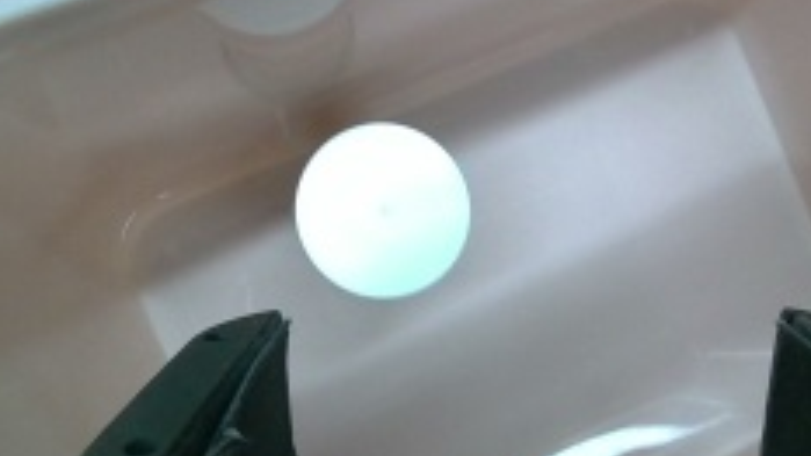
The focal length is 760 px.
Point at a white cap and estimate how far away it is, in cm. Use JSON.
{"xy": [384, 210], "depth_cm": 17.2}
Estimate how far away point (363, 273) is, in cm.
17.2
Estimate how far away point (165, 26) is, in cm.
11.6
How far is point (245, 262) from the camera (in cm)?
22.0
